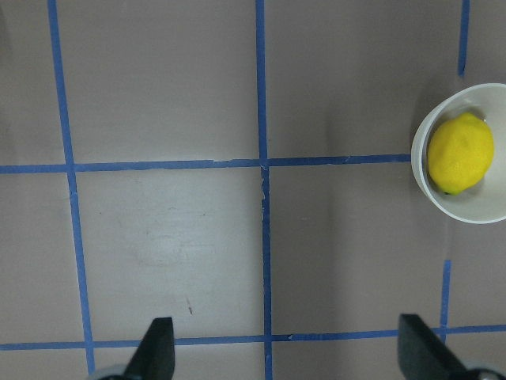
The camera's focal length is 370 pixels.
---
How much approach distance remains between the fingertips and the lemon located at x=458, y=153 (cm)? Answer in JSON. {"answer_cm": 25.8}
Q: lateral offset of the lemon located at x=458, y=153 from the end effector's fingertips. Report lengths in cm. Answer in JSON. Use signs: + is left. {"left_cm": -21.2}
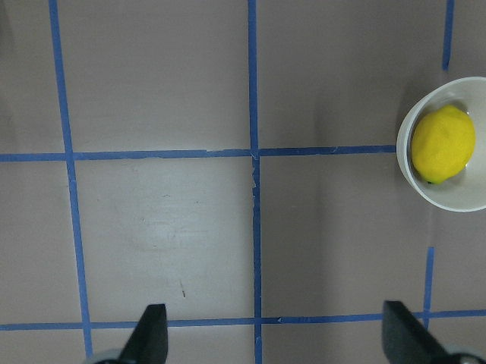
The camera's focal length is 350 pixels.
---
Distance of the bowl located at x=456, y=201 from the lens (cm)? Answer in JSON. {"answer_cm": 42.3}
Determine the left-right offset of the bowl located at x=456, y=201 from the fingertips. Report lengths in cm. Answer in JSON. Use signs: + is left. {"left_cm": -23.9}
